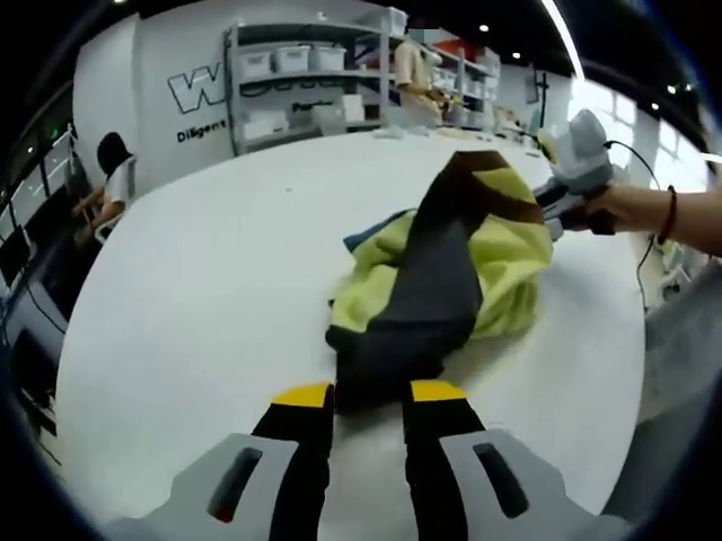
Find the depth of the white bench near x=203, y=293. (in metres) 0.206
Please estimate how far the white bench near x=203, y=293 lies from the garment near x=451, y=271. (in metres) 0.231
Between the surface at x=260, y=301 and the garment near x=451, y=271, which is nearer the lens? garment near x=451, y=271
From the camera's point of view, is the surface at x=527, y=183 or the surface at x=260, y=240 farther away? surface at x=527, y=183
